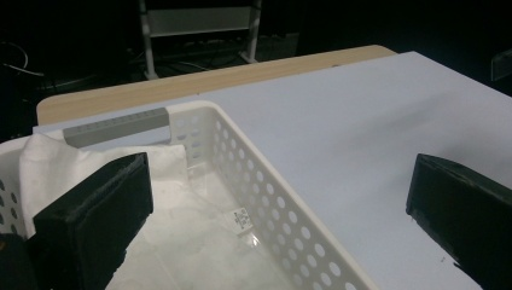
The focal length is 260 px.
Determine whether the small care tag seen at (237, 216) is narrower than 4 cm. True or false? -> true
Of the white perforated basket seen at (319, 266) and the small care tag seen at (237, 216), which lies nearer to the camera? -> the white perforated basket
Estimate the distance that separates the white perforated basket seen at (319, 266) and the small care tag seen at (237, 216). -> 89 mm
